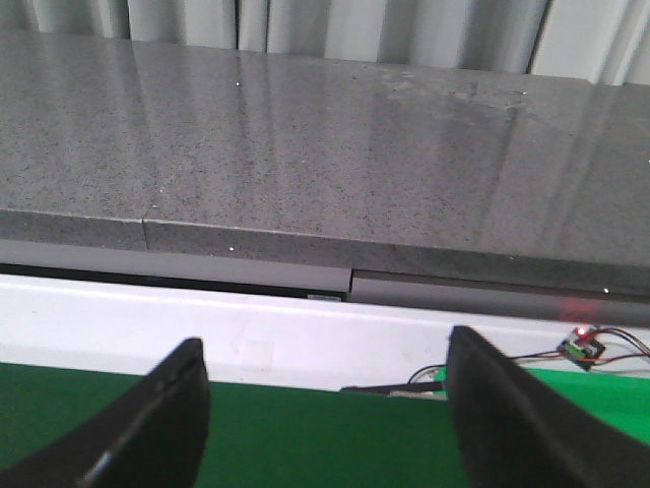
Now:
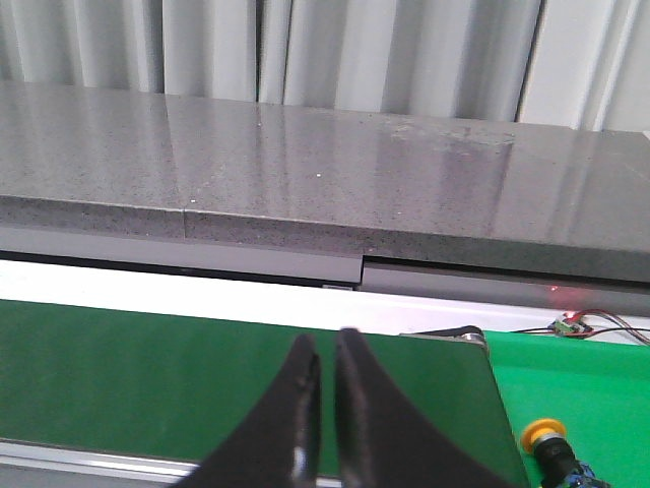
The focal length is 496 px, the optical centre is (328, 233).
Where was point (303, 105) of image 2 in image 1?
[289, 52]
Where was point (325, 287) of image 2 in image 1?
[310, 297]
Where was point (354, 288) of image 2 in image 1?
[343, 298]
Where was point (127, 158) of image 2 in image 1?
[81, 139]
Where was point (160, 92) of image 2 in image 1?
[126, 37]
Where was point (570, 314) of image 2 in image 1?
[582, 330]
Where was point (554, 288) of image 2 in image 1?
[567, 298]
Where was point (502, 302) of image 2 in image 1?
[507, 315]
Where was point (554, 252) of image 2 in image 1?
[570, 269]
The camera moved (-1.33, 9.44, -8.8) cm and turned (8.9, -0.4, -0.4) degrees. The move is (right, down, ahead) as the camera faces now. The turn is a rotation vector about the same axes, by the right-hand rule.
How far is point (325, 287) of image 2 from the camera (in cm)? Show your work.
Same point in image 1: (310, 297)
Lens distortion: small
Without the rotation = (310, 297) rotated by (-8.9, 0.4, 0.4) degrees = (312, 377)
Parallax in y = 377 - 287 = 90 px
Pixels from centre = 377 - 233 = 144 px
Depth = (focal length × move down - pixels from centre × move ahead) / parallax = (496 × 9.44 - 144 × (-8.8)) / 90 = (4682.24 - (-1267.2)) / 90 = 5949.44 / 90 = 66.1 cm
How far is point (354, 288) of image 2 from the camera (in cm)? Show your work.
Same point in image 1: (343, 298)
Lens distortion: small
Without the rotation = (343, 298) rotated by (-8.9, 0.4, 0.4) degrees = (346, 379)
Parallax in y = 379 - 288 = 91 px
Pixels from centre = 379 - 233 = 146 px
Depth = (focal length × move down - pixels from centre × move ahead) / parallax = (496 × 9.44 - 146 × (-8.8)) / 91 = (4682.24 - (-1284.8)) / 91 = 5967.04 / 91 = 65.6 cm
